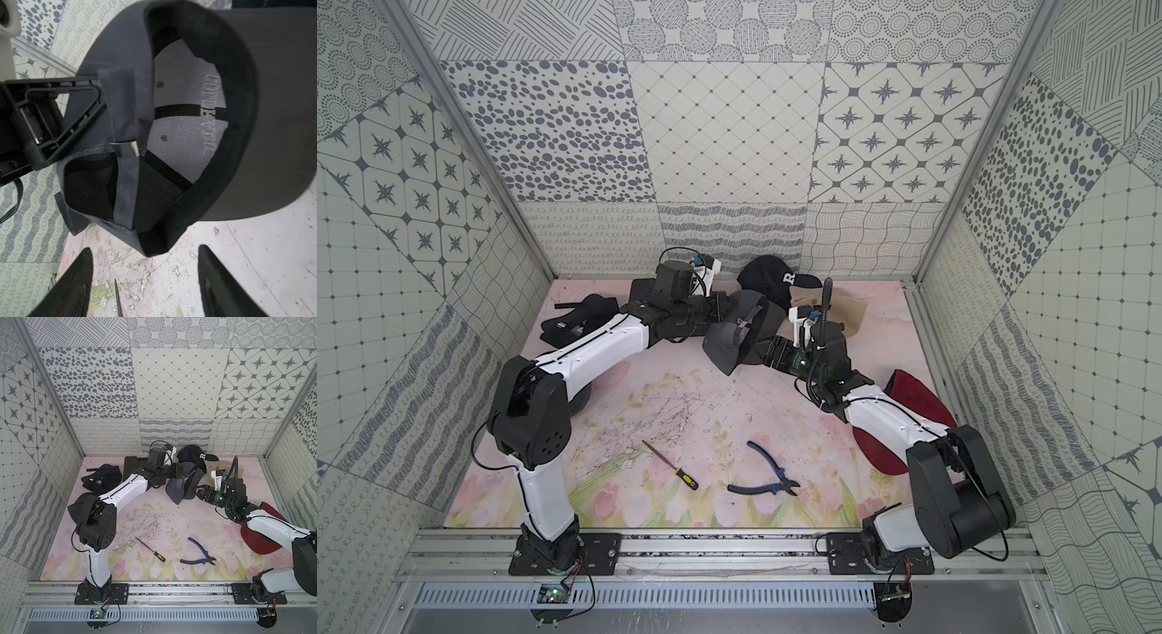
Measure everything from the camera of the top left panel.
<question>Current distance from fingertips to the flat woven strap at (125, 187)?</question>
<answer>Roughly 0.057 meters</answer>
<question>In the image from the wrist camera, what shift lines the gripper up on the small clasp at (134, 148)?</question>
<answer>Left 0.007 meters, up 0.034 meters</answer>
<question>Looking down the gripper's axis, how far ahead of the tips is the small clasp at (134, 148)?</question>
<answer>Roughly 0.054 meters</answer>
